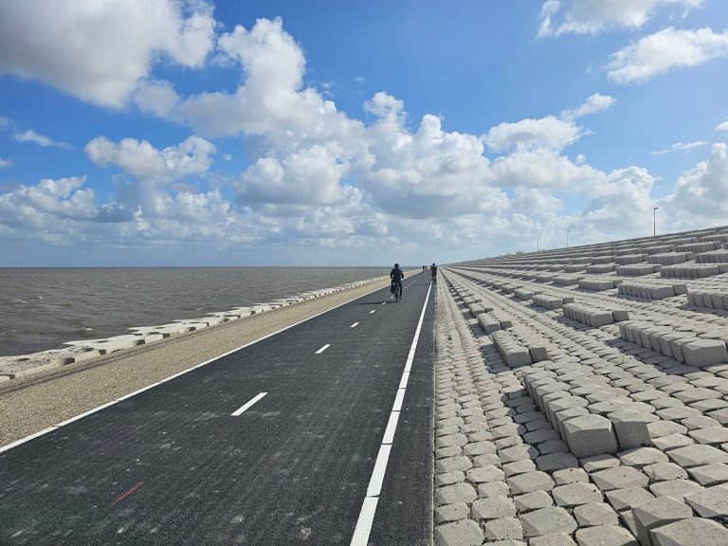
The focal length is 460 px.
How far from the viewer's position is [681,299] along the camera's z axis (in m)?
13.0

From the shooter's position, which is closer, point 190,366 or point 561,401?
point 561,401

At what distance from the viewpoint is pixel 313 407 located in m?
8.91

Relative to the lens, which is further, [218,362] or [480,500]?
[218,362]

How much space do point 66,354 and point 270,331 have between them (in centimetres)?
822

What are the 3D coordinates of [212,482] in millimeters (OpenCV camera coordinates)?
(-1922, 2670, 5789)

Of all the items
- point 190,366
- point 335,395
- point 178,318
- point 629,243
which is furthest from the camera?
point 629,243

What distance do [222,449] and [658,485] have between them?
5627 mm

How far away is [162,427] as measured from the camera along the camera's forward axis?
8.09 m

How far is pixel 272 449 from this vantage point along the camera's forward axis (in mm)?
6816

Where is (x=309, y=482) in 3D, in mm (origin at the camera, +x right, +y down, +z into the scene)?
(-684, 2624, 5715)

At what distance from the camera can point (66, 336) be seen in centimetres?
2603

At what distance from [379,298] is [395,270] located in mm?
6730

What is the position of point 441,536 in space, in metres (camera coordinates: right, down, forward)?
(0.76, 2.60, 4.50)

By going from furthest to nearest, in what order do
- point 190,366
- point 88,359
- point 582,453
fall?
point 88,359
point 190,366
point 582,453

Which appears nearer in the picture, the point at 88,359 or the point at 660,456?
the point at 660,456

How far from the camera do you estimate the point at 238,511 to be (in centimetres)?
505

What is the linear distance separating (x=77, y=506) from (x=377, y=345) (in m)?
11.1

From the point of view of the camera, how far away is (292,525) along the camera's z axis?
4750 millimetres

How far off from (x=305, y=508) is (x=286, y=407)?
4.01 meters

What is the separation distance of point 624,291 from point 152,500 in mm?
16874

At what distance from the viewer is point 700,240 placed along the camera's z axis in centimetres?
2925

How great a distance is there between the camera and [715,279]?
51.5 feet
